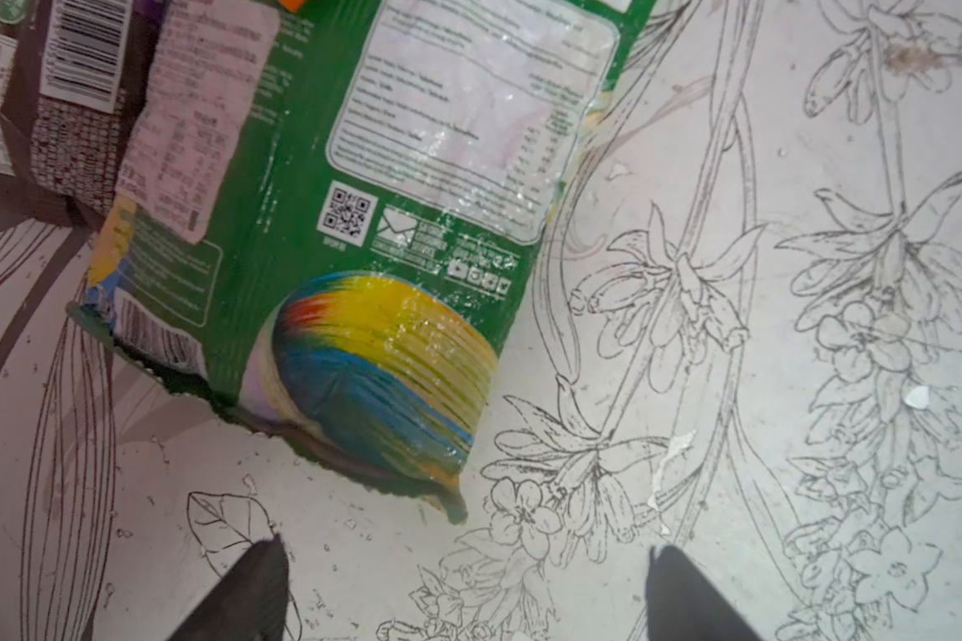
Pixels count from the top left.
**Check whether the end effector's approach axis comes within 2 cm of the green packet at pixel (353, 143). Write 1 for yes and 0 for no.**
0

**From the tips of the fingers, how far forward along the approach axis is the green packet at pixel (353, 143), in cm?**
about 7.4 cm

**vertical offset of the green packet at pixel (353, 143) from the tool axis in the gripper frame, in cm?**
5.0 cm up

